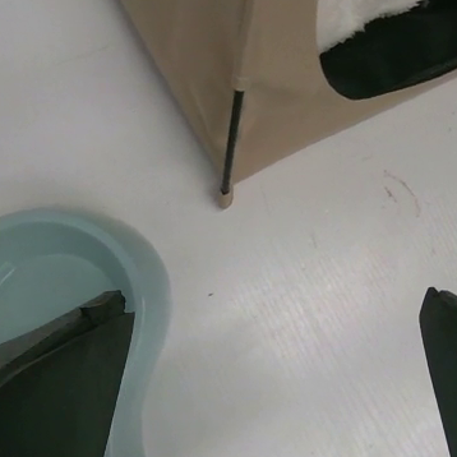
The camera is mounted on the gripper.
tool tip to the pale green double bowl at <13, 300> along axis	11 centimetres
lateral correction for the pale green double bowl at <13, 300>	left
